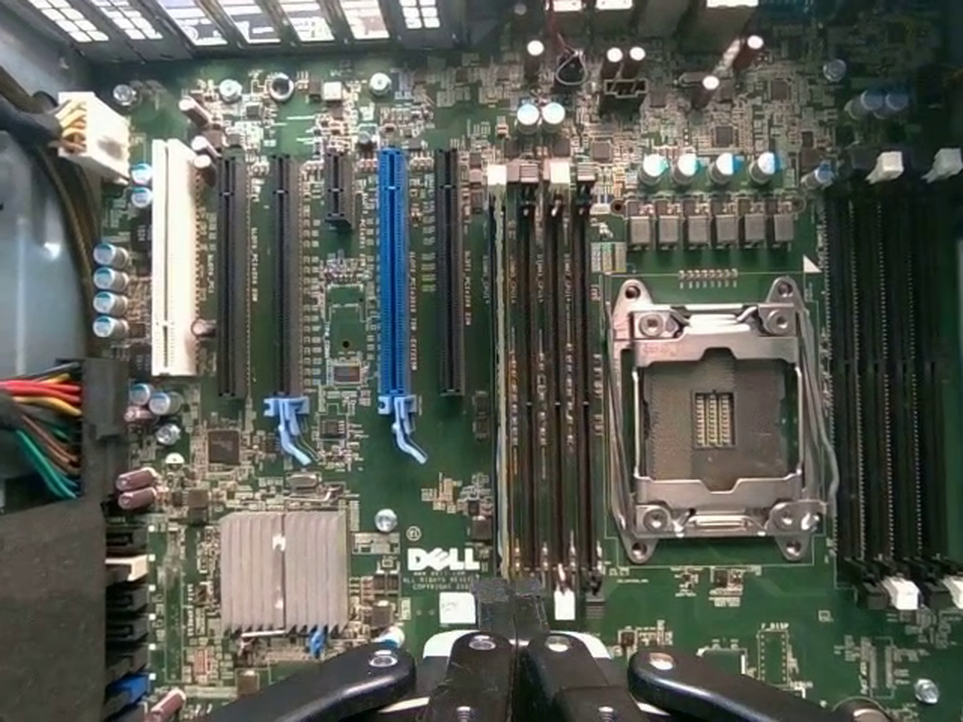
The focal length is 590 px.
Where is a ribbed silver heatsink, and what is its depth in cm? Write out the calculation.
Position in the image: (285, 569)
Edges: (221, 571), (348, 571)
Span in the image = 348 - 221 = 127 px
Actual span ≈ 4.5 cm
Depth = focal length × actual span / span in the image = 590 × 4.5 / 127 = 20.9 cm
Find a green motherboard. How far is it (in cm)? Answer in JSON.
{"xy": [450, 495], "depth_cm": 22.1}
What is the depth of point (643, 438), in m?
0.216
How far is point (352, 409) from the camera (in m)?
0.223
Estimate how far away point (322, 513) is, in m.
0.219
